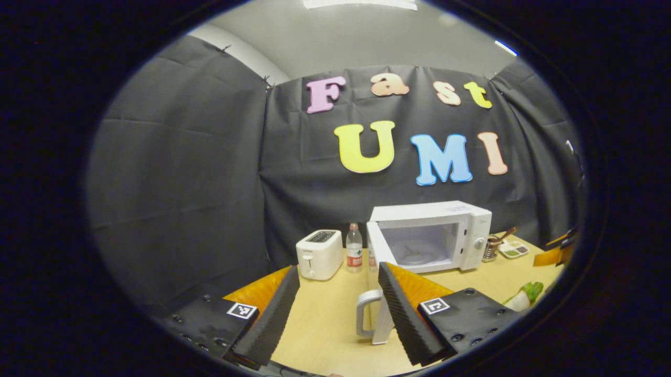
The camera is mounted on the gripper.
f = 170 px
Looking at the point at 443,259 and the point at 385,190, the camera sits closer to the point at 443,259.
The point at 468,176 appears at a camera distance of 0.745 m.
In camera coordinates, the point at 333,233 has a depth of 0.712 m.
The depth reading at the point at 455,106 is 0.763 m.
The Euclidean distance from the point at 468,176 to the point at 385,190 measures 0.529 m.
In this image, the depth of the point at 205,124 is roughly 0.601 m.
